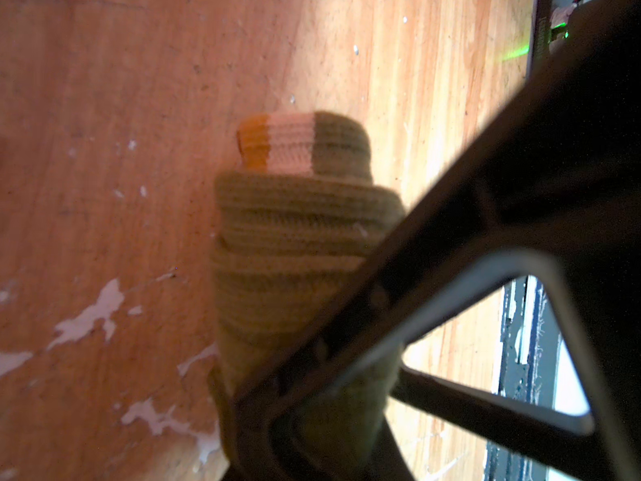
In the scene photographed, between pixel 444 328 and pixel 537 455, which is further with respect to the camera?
pixel 444 328

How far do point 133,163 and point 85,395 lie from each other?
61 mm

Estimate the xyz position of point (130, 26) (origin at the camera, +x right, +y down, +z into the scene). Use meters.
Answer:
(-0.053, -0.056, 0.073)

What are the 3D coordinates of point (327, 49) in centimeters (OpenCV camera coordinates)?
(0.3, -7.3, 11.0)

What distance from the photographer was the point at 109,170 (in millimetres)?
73

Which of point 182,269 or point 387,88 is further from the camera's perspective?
point 387,88

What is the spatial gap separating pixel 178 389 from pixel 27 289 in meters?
0.048

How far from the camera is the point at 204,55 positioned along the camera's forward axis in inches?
3.32

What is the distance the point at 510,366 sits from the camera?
228 millimetres

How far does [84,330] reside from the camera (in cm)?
7.3

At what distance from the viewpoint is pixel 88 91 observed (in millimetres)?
69

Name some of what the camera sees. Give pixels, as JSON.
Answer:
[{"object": "olive sock", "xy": [296, 249]}]

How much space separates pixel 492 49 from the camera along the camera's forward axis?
18.0cm

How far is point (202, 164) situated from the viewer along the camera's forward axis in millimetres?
86

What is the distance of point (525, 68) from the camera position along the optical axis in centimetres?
20.8

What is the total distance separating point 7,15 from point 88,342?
0.077 meters

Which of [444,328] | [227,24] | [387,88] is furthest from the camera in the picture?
[444,328]

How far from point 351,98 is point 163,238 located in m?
0.091
